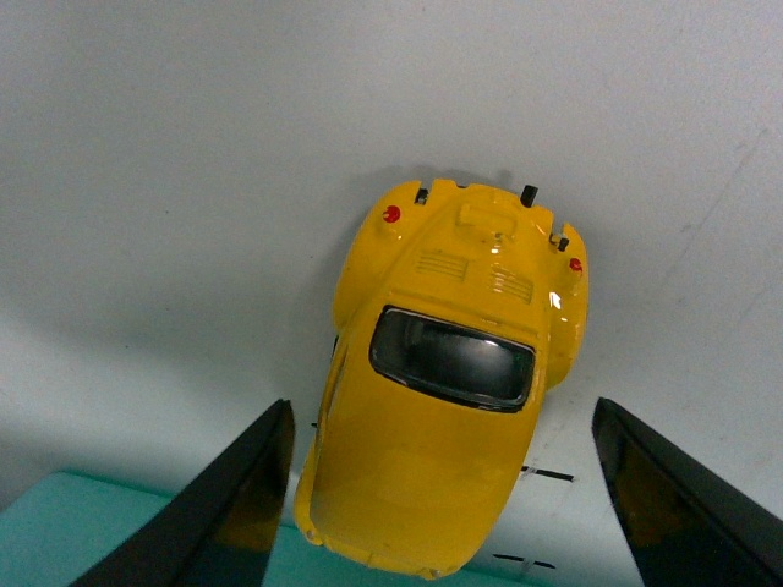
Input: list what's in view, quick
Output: toy car, gripper fingers, pale surface, teal area
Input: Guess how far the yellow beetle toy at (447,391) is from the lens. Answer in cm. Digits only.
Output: 7.9
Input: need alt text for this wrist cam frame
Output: A yellow toy car on a pale grey surface, seen from above between two dark gripper fingers.
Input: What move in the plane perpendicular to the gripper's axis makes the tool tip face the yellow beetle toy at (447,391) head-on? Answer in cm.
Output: right 0.0, up 1.7
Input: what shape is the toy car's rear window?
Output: It's a wide rectangle with rounded corners.
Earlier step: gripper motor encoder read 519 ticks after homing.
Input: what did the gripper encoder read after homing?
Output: It read 519 ticks after homing.
